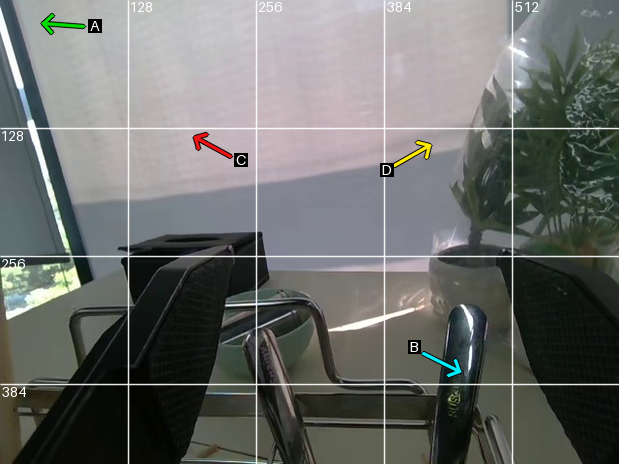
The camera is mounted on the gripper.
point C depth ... 34.8 inches.
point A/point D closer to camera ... Point D.
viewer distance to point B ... 4.1 inches.
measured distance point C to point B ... 34.4 inches.
